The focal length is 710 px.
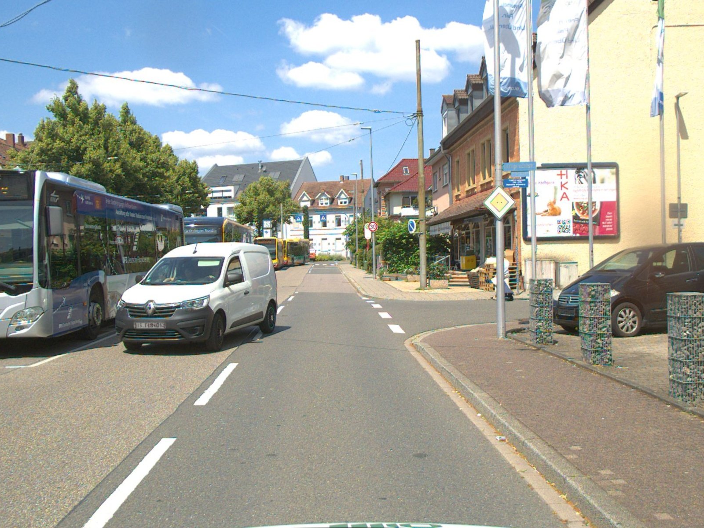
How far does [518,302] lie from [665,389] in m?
14.7

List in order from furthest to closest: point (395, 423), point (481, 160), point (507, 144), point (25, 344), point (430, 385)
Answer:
point (481, 160), point (507, 144), point (25, 344), point (430, 385), point (395, 423)

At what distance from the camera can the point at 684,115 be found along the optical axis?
28046 mm

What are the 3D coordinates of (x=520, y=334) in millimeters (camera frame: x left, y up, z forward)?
(-3076, -1228, 13013)

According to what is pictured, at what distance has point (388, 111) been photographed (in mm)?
28154

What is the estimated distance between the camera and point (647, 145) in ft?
91.7

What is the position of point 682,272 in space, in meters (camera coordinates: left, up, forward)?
(-5.87, -0.14, 12.63)

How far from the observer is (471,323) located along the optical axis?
17509 millimetres

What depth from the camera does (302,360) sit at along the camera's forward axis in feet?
35.2

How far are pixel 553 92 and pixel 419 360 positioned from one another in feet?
23.5

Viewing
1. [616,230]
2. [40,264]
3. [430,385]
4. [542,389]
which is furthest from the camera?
[616,230]

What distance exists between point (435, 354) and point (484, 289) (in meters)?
18.2

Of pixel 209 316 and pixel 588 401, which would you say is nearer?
pixel 588 401

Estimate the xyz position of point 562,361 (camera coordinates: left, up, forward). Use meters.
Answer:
(-2.83, -1.25, 9.60)

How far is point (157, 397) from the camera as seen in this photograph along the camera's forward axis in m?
7.94

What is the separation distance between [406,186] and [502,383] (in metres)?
66.3

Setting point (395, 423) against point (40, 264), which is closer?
point (395, 423)

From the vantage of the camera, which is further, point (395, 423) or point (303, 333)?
point (303, 333)

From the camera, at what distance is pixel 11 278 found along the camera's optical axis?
11297 millimetres

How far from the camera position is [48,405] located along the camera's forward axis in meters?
7.58

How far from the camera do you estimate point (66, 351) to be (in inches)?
481

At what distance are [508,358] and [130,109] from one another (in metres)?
62.5

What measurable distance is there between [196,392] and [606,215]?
2306 centimetres
